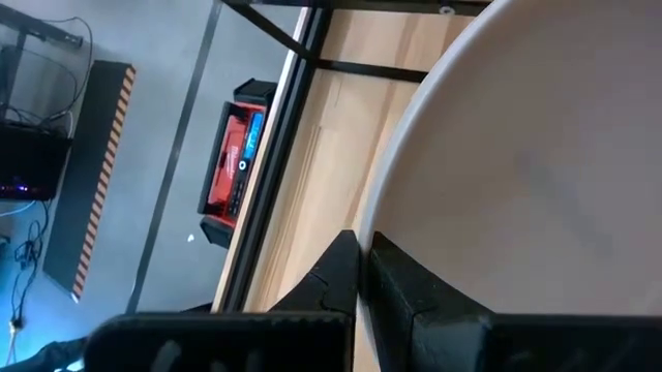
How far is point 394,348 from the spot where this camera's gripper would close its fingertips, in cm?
4.1

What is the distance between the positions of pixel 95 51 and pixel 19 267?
1.652 m

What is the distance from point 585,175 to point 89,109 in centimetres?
270.3

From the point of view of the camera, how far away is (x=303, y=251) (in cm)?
35.2

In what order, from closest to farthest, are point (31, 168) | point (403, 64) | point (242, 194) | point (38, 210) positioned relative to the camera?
point (403, 64), point (242, 194), point (31, 168), point (38, 210)

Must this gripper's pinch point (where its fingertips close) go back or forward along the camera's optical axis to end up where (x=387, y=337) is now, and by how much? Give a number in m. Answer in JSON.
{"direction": "back", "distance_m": 0.033}

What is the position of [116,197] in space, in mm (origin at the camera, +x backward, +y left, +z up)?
(-1972, 1286, -54)

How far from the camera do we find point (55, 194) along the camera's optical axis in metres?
2.268

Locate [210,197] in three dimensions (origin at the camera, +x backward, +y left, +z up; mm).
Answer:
(-1007, 369, -27)

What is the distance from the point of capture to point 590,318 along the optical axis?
0.036m

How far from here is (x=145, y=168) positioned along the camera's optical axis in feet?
6.160

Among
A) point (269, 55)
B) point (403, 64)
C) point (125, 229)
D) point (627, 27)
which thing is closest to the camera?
point (627, 27)

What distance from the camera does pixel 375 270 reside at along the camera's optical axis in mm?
83

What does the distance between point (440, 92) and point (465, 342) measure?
0.076 m

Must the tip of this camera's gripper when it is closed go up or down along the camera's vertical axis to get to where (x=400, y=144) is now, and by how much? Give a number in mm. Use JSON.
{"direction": "up", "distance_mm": 32}

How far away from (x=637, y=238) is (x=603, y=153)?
4.2cm

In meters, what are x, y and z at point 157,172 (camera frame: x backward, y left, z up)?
(-1.822, 0.959, 0.092)

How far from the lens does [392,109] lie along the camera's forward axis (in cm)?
32.1

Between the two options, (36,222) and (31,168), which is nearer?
(31,168)

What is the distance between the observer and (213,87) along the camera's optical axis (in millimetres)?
1684

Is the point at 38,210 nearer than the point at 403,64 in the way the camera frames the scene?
No

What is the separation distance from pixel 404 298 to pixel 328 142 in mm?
295

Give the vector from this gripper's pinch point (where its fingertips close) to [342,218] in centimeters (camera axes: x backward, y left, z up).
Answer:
(-22.4, 0.0, -1.0)

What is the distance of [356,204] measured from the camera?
1.079 ft

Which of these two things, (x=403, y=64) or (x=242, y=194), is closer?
(x=403, y=64)

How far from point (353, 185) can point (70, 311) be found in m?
2.523

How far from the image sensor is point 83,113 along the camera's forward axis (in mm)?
2206
